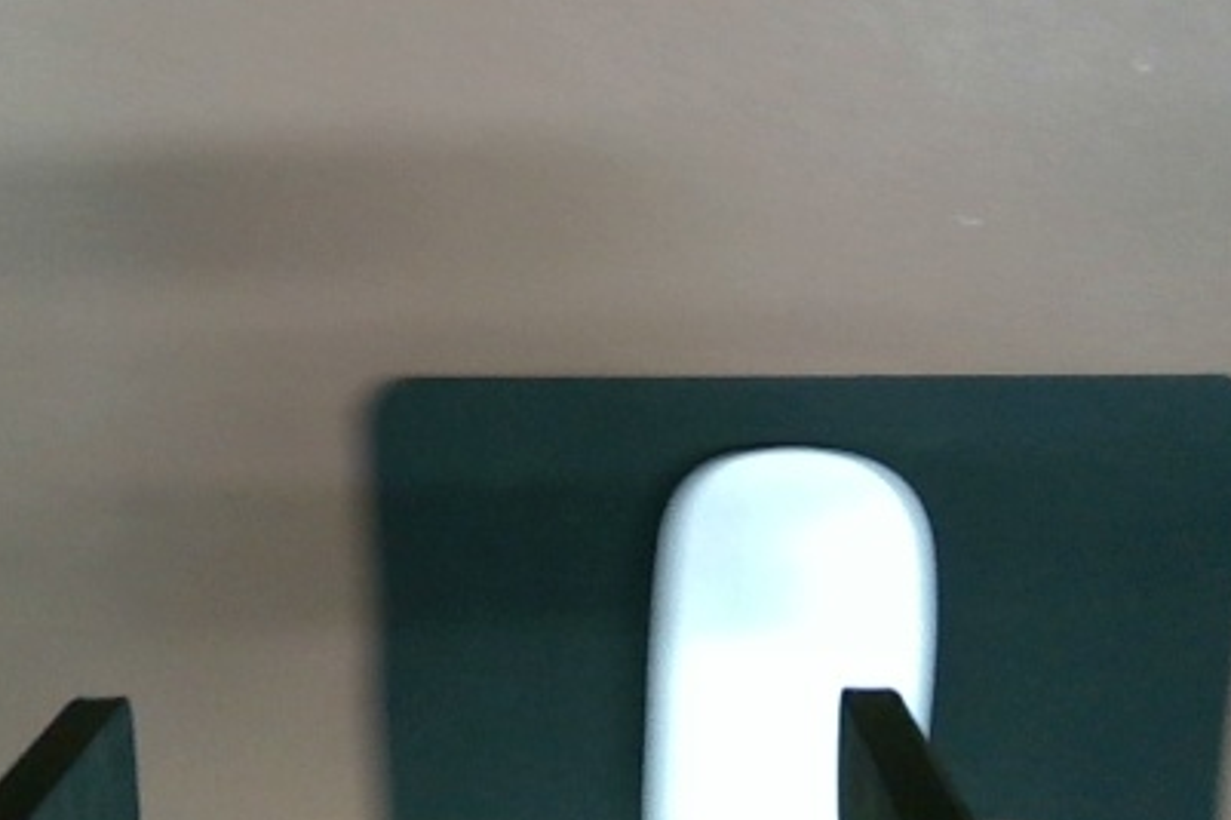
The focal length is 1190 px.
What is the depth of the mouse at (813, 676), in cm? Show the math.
Real span: about 6.7 cm
Edges: (647, 668), (932, 682)
Span in the image = sqrt((932 - 647)^2 + (682 - 668)^2) = 285 px
Depth = focal length * real span / span in the image = 1190 * 6.7 / 285 = 28.0 cm
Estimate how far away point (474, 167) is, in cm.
26.7
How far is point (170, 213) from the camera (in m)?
0.270
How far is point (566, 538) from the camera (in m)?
0.282
